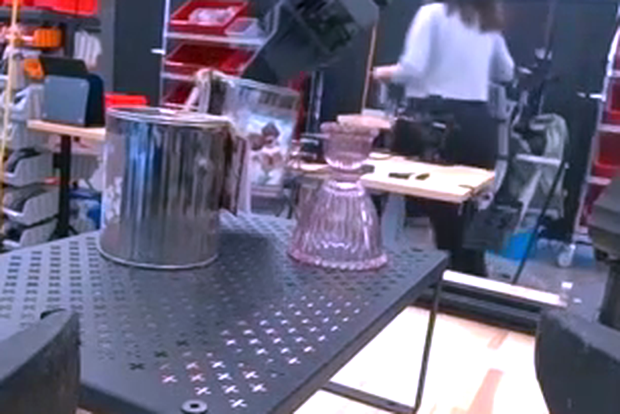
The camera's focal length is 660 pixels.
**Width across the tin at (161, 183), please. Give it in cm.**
approximately 7 cm

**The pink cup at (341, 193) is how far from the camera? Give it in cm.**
approximately 44 cm

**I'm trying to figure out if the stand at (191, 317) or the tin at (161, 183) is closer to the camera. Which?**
the stand

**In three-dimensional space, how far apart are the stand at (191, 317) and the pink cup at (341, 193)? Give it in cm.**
approximately 16 cm

